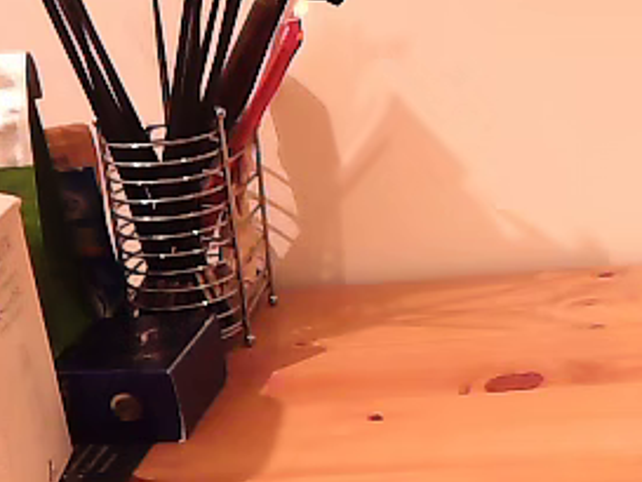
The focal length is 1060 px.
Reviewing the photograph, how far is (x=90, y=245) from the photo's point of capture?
0.60 m

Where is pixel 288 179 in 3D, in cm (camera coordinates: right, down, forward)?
(-2.3, -4.2, 75.2)

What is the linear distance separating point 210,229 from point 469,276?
23.8 cm

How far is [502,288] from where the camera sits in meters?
0.80

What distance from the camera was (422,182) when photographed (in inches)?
29.52

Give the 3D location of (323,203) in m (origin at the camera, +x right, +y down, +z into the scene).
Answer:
(0.002, -0.026, 0.756)

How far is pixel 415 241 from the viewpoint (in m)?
0.76

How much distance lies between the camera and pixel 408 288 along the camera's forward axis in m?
0.81

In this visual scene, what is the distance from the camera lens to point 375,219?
2.490ft

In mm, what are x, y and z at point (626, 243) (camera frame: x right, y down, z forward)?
(219, 2, 757)

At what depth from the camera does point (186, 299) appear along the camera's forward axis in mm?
621

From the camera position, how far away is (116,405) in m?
0.54

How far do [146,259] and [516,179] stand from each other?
0.28 meters

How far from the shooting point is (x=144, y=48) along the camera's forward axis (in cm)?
71.8

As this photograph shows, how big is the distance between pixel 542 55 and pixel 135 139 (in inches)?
11.22
